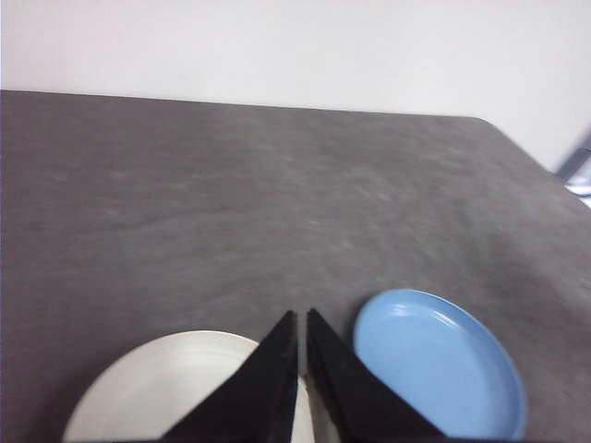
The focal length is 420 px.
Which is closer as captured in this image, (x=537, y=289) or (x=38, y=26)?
(x=38, y=26)

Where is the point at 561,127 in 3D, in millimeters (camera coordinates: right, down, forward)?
(800, -291, 1300)

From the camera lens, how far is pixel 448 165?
88.8 centimetres

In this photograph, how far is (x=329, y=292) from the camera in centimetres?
52.1

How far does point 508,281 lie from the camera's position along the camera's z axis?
656 mm

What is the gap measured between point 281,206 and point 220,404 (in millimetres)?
544

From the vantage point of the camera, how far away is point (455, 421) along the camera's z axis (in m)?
0.436

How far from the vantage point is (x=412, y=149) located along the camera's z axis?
888 millimetres

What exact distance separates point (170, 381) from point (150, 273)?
0.413 ft

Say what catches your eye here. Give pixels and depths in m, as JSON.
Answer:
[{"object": "white plate", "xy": [158, 392], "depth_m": 0.372}, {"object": "blue plate", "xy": [443, 365], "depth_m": 0.486}]

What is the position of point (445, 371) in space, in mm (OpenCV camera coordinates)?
(163, 171, 480)

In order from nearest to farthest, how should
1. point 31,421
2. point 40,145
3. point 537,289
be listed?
point 31,421 → point 40,145 → point 537,289

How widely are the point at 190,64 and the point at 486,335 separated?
59.9 centimetres

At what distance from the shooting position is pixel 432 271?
2.020ft

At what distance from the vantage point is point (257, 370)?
8.7 centimetres

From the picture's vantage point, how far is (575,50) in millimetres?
1100

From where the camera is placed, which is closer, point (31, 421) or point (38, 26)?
point (31, 421)

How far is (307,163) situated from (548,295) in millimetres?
439
